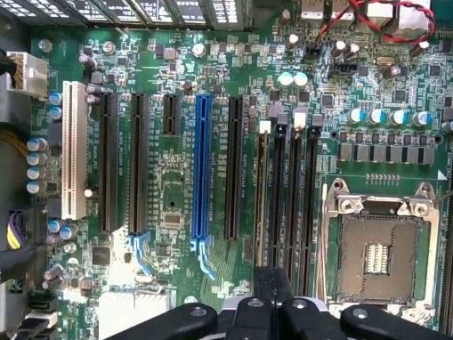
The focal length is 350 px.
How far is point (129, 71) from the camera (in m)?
0.223
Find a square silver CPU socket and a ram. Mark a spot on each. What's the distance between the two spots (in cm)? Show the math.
Square silver CPU socket: pixel (384, 254), depth ~ 22.5 cm
Ram: pixel (262, 201), depth ~ 22.4 cm
Gap across the image ~ 8.6 cm
Depth gap = 22.5 - 22.4 = 0.1 cm
Distance = sqrt(gap across the image**2 + depth gap**2) = sqrt(8.6**2 + 0.1**2) = 8.6 cm
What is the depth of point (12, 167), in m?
0.220
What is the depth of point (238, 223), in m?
0.223
